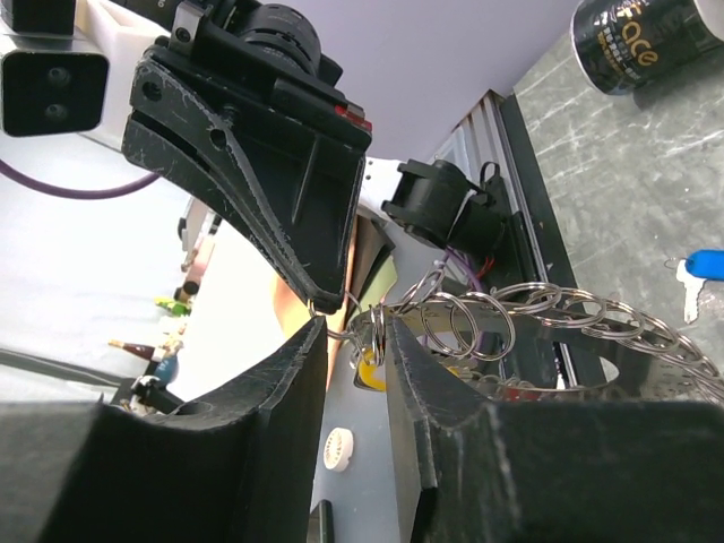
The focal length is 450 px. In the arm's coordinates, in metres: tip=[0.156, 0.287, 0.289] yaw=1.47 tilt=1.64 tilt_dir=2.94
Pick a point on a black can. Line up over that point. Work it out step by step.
Black can: pixel (629, 42)
Going straight down, the gripper lands: right of the image
Error right in the image ≈ 0.123 m (as if seen from straight overhead; perspective puts the point's pixel left of the landing spot)
Error up in the image ≈ 0.322 m
Image right, in the arm's axes = (cos(yaw), sin(yaw)) = (cos(1.47), sin(1.47)) = (0.101, 0.995)
Image up, in the arm's axes = (-sin(yaw), cos(yaw)) = (-0.995, 0.101)
Move = error right × image right + error up × image up = 0.123 × (0.101, 0.995) + 0.322 × (-0.995, 0.101) = (-0.308, 0.155) m
New position = tip + move = (0.156, 0.287) + (-0.308, 0.155) = (-0.152, 0.442) m
Length of the move = √((-0.308)² + 0.155²) = 0.345 m
Lined up to begin with (within 0.02 m)? 0.345 ≥ 0.02, so no
